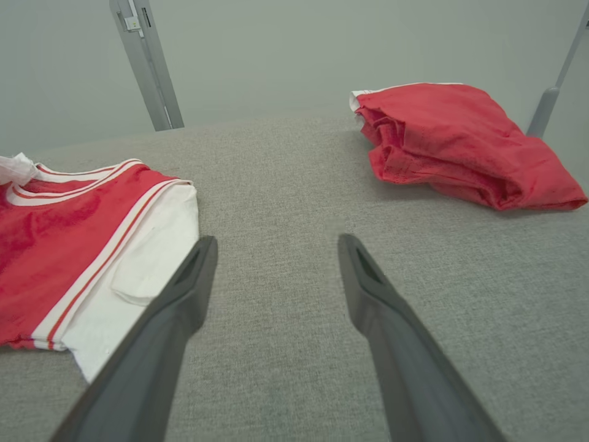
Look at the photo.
**Question:** Can the camera see the white sleeve right now?
**Answer:** Yes

**Question:** Is point (529, 53) less than 40 centimetres away from where the picture was taken?
**Answer:** No

**Question:** Point to a folded red garment.
**Answer:** (457, 142)

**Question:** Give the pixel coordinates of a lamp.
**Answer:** Not in frame

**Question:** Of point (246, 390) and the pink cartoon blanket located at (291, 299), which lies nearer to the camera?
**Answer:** No pink cartoon blanket visible

